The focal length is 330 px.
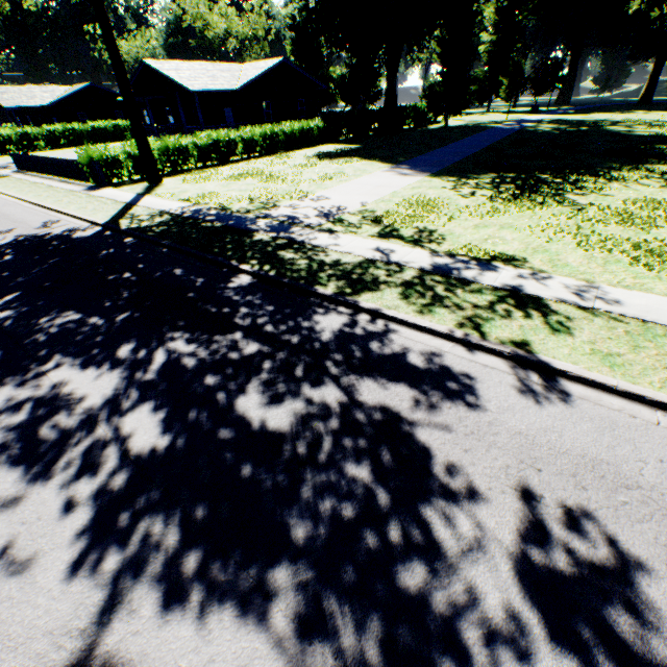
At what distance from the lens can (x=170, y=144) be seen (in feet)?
68.3

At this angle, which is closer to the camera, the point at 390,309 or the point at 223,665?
the point at 223,665

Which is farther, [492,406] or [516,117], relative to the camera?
[516,117]

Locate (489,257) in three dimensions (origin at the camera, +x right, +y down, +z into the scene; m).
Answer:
(3.91, -1.90, 8.37)

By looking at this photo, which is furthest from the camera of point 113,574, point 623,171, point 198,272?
point 623,171

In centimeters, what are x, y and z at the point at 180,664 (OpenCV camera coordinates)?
(-116, 252, 254)

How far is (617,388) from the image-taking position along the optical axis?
4500 millimetres

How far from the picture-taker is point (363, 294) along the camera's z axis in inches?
273

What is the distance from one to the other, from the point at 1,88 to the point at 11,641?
65382 mm

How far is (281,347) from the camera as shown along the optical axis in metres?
5.75

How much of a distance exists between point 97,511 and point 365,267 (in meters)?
6.54

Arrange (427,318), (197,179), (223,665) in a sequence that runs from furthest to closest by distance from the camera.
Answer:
1. (197,179)
2. (427,318)
3. (223,665)

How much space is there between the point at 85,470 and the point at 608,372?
6.94m

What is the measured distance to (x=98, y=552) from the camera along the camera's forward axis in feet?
10.5

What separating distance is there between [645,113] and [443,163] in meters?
43.8

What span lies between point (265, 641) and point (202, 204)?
15.0 meters

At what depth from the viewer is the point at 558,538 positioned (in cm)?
312

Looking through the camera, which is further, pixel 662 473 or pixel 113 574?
pixel 662 473

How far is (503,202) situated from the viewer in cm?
1213

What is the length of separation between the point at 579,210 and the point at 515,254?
485 cm

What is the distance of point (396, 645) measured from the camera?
2.56 meters

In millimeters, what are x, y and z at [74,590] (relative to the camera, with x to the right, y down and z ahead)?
(-2301, 2282, 2963)

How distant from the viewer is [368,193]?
14.5 meters
